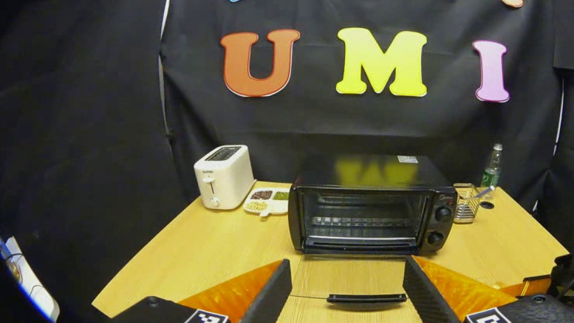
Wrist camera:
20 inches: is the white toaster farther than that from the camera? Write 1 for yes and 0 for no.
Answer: 1
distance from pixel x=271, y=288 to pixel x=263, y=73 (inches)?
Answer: 33.3 inches.
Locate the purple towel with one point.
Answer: I can't answer that: there isn't a purple towel in the photo.
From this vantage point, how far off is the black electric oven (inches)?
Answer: 21.4 inches.
